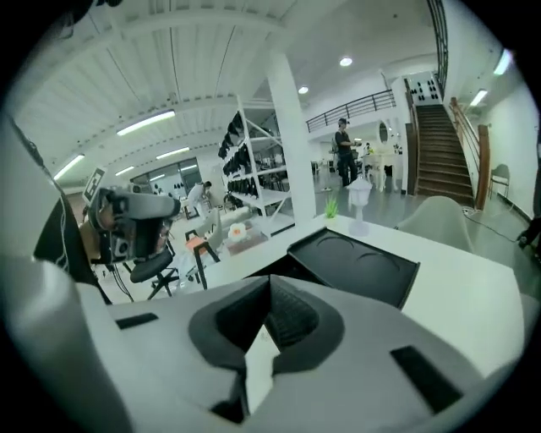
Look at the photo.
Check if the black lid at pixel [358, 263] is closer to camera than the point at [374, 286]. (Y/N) N
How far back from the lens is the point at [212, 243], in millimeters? about 987 mm
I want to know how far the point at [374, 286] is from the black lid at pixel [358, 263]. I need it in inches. about 2.2 in
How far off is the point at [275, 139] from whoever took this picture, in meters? about 1.509 m
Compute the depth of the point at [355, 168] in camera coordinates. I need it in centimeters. about 269.3 cm
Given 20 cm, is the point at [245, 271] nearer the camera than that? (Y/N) N
